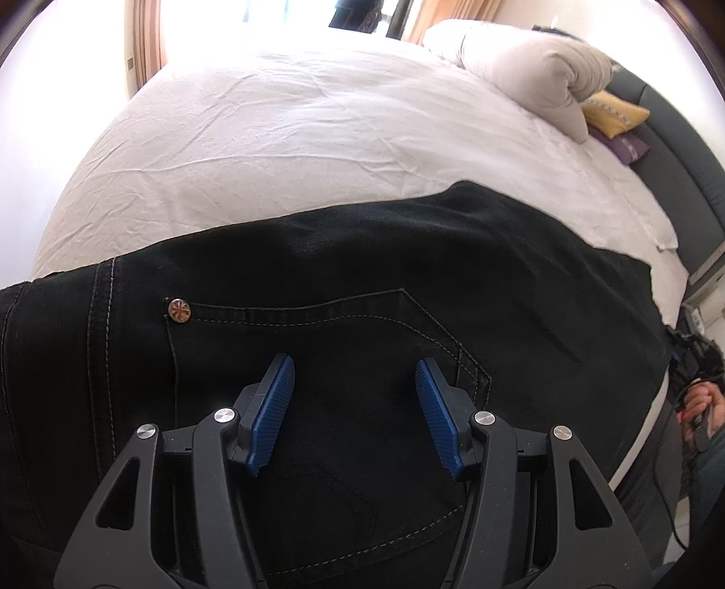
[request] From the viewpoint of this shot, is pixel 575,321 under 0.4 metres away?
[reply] Yes
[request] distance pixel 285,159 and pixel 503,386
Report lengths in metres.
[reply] 0.224 metres
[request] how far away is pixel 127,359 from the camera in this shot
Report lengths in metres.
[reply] 0.091 metres
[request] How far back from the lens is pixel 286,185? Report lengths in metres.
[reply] 0.188 metres
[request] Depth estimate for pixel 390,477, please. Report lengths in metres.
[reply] 0.108 metres
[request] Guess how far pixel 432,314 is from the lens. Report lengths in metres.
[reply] 0.147 metres
